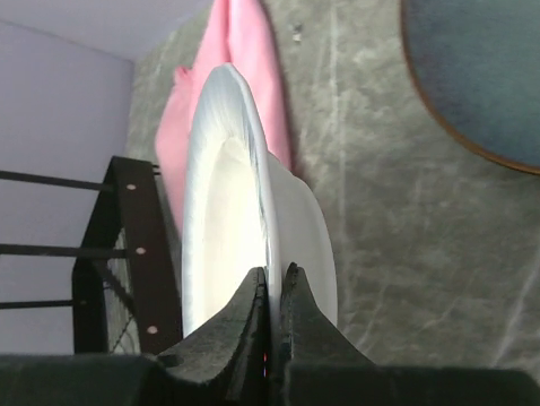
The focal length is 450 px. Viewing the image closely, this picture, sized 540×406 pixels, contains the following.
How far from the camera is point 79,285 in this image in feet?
2.386

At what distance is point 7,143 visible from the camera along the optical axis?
2.443ft

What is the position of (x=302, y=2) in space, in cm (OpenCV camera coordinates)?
(2.7, -16.4, 37.0)

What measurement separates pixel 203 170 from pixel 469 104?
13.7 centimetres

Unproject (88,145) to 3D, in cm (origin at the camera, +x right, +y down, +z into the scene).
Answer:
(-32.2, -10.2, 80.9)

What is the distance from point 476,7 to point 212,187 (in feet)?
0.527

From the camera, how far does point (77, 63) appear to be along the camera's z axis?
31.48 inches

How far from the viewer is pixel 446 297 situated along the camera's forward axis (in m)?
0.226

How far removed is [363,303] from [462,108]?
0.435ft

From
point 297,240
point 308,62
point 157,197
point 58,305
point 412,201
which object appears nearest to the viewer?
point 297,240

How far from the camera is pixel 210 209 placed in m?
0.249

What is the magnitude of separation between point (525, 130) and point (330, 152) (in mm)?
152

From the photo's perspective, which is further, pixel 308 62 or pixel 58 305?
pixel 58 305

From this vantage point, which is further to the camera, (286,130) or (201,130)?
(286,130)

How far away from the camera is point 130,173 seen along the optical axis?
0.559 m

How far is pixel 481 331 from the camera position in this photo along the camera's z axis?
207mm

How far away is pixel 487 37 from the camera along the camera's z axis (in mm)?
209

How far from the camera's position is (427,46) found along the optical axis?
227mm

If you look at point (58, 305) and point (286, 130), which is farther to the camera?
point (58, 305)

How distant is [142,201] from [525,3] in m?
0.440

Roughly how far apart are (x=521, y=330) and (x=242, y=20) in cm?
34.9

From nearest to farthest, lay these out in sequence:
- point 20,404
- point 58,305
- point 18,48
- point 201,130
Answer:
point 20,404 < point 201,130 < point 58,305 < point 18,48

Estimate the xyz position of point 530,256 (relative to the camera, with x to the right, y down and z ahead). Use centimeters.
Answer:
(11.7, 2.4, 19.2)
